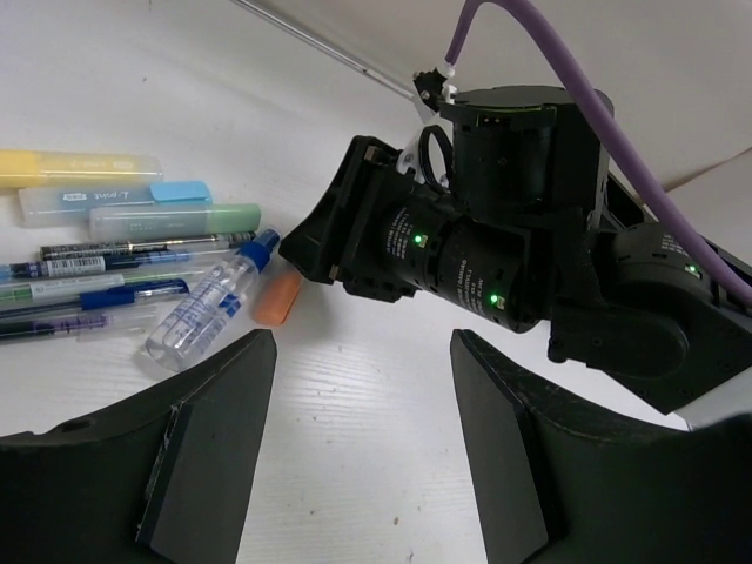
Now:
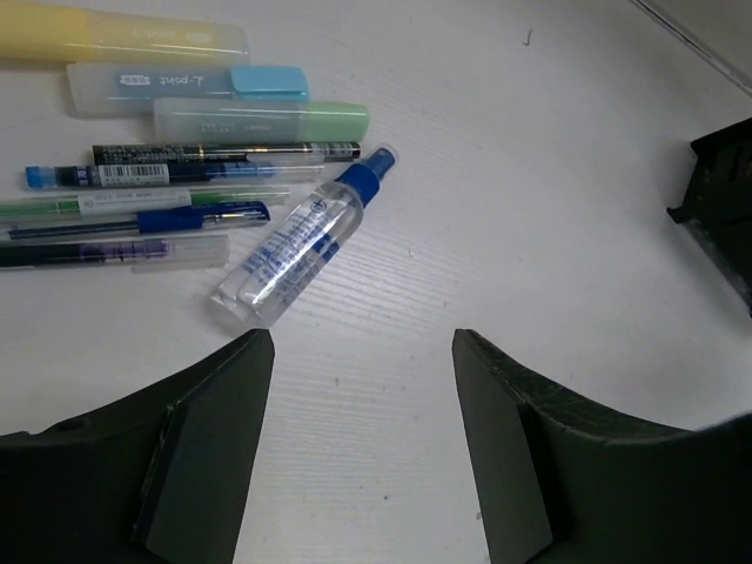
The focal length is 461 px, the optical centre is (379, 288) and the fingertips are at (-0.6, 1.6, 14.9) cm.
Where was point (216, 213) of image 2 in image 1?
[145, 289]
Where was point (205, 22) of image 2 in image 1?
[127, 155]
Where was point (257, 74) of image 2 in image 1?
[171, 187]
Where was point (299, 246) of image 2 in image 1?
[211, 304]
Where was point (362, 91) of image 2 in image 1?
[253, 195]
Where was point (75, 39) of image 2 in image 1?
[26, 171]
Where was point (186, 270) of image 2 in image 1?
[122, 337]
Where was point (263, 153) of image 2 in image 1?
[180, 243]
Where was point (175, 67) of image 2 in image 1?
[106, 186]
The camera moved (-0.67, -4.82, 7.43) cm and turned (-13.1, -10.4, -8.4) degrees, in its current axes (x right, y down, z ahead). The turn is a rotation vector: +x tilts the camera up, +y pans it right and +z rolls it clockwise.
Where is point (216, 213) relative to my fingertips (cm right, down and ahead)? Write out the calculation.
Match in image 1: (145, 289)
Lens distortion: small
Without the rotation = (145, 289) rotated by (13.1, 10.4, 8.4) degrees = (246, 158)
Parallax in y = 158 - 213 = -55 px
Pixels from centre = 158 - 288 = -130 px
Depth = (focal length * move down - pixels from centre * move ahead) / parallax = (461 * (-4.82) - (-130) * 7.43) / (-55) = (-2222.02 - (-965.9)) / (-55) = -1256.12 / (-55) = 22.8 cm
Right of the camera = (x - centre x) * depth / focal length = (216 - 379) * 22.8 / 461 = -8.1 cm
Down from the camera = (y - centre y) * depth / focal length = (213 - 288) * 22.8 / 461 = -3.7 cm
Offset = (right, down, depth) - fingertips = (-8.1, -3.7, 22.8) - (-0.6, 1.6, 14.9) = (-7.5, -5.3, 7.9) cm
Would the fingertips close on that exact spot? no
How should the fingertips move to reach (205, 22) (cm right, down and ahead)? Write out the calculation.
Match in image 1: (127, 155)
Lens distortion: small
Without the rotation = (127, 155) rotated by (13.1, 10.4, 8.4) degrees = (237, 15)
Parallax in x = 237 - 205 = 32 px
Pixels from centre = 237 - 379 = -142 px
Depth = (focal length * move right - pixels from centre * move ahead) / parallax = (461 * (-0.67) - (-142) * 7.43) / 32 = (-308.87 - (-1055.06)) / 32 = 746.19 / 32 = 23.3 cm
Right of the camera ≈ -8.9 cm
Down from the camera ≈ -13.6 cm
Offset = (right, down, depth) - fingertips = (-8.9, -13.6, 23.3) - (-0.6, 1.6, 14.9) = (-8.3, -15.2, 8.4) cm
Would the fingertips close on that exact spot? no
